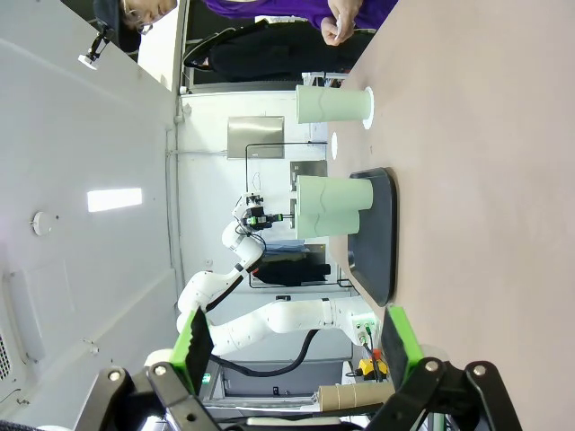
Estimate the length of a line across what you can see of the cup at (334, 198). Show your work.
True size ~ 7.1 cm
Endpoints: (334, 178), (334, 212)
Size in the image = 212 - 178 = 34 px
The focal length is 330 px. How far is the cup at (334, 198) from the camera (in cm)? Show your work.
Distance = focal length * true size / size in the image = 330 * 7.1 / 34 = 68.9 cm
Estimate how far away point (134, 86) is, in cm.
287.2
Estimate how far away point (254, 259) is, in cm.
128.9
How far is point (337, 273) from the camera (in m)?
4.45
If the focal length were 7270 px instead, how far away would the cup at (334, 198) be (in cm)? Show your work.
Distance = focal length * true size / size in the image = 7270 * 7.1 / 34 = 1518.1 cm
